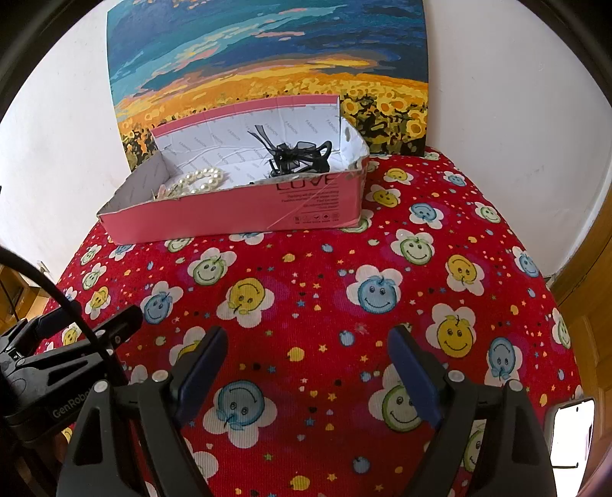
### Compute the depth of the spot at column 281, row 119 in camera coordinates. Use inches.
10.1 inches

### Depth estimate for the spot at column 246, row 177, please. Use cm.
26.3 centimeters

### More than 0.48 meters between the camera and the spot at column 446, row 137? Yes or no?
no

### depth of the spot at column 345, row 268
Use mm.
162 millimeters

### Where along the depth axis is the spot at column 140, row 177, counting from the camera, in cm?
24.6 centimeters

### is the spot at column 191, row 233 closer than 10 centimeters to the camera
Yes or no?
no

